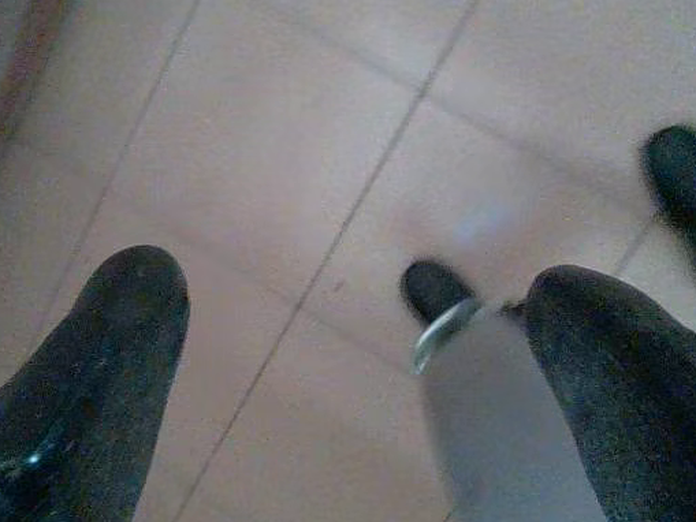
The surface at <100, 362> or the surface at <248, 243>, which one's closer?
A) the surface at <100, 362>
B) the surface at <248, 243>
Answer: A) the surface at <100, 362>
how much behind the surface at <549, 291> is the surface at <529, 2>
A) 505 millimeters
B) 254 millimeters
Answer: A) 505 millimeters
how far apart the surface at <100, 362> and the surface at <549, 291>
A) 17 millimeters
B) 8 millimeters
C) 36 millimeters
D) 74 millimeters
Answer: D) 74 millimeters
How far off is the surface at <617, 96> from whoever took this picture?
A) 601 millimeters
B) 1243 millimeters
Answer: A) 601 millimeters
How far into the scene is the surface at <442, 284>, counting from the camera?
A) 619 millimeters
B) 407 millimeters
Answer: A) 619 millimeters
